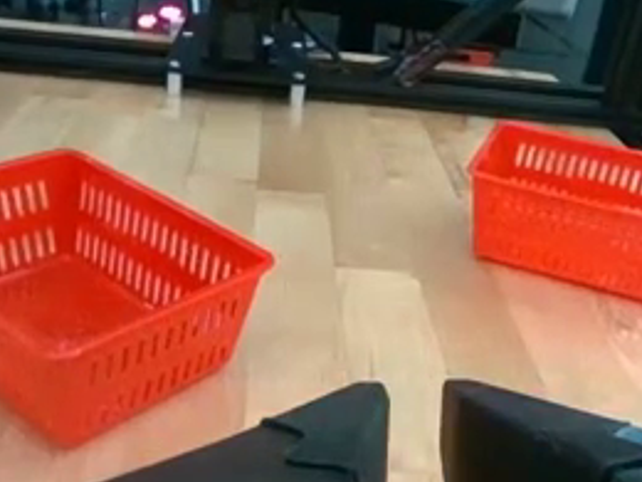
Quick one: depth of pixel (198, 119)?
a: 67.4 cm
b: 117.2 cm
a
Quick one: depth of pixel (267, 334)?
a: 57.2 cm
b: 82.4 cm
c: 118.7 cm
d: 39.7 cm
d
Quick one: depth of pixel (119, 369)?
a: 30.2 cm
b: 47.4 cm
c: 74.4 cm
a
Quick one: depth of pixel (504, 379)?
a: 19.8 cm
b: 75.3 cm
c: 38.6 cm
d: 146.7 cm
c
